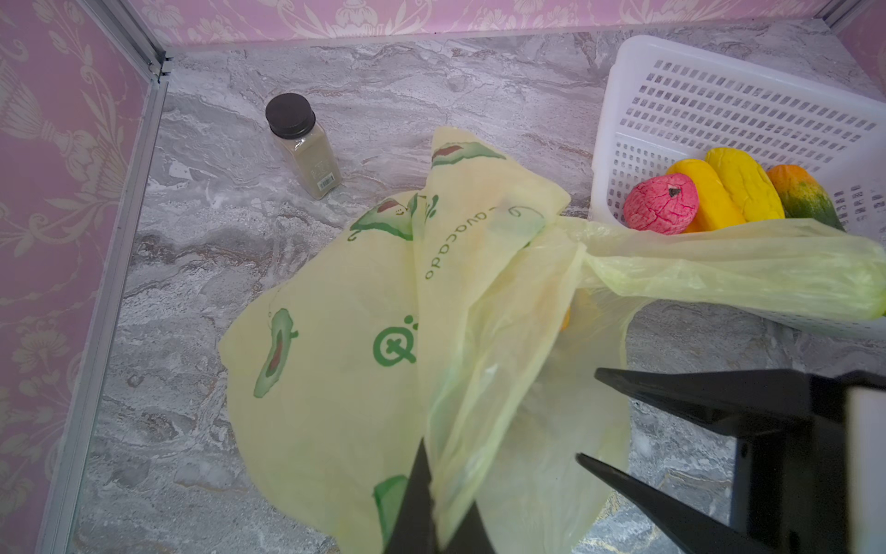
**Question:** What 3D move in camera directions (left/right, up/down, forward/back) takes the small bottle @ <300, 135> to the position of the yellow pepper @ <743, 176>? Answer in cm. Round it.
**Answer:** right: 50 centimeters, down: 2 centimeters and forward: 7 centimeters

**Question:** Is the small bottle less than 3.4 centimeters wide from edge to edge? (Y/N)
**Answer:** N

